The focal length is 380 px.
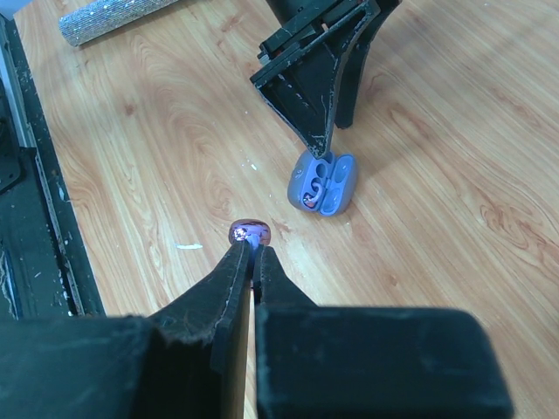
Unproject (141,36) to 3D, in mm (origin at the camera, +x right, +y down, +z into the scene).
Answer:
(-192, -241, 510)

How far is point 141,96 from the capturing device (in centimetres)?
47.1

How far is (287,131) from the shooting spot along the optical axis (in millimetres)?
396

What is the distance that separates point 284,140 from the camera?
1.293 ft

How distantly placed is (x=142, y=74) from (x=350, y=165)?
31.3 cm

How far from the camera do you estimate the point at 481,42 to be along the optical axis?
371mm

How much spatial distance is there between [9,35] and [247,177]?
0.541 m

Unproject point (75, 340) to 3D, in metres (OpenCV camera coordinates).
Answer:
(-0.018, 0.011, 0.032)

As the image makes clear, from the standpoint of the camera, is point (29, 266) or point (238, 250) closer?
point (238, 250)

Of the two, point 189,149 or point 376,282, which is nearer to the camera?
point 376,282

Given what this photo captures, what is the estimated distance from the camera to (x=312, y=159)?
1.114 feet

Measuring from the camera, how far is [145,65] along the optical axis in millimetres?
489

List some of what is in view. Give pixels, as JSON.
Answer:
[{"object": "earbud", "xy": [251, 232]}]

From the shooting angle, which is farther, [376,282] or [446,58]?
[446,58]

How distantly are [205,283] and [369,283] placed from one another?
0.249 meters

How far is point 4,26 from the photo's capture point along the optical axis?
2.061 feet

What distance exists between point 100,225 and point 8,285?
0.430ft

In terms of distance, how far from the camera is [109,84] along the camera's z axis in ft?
1.624
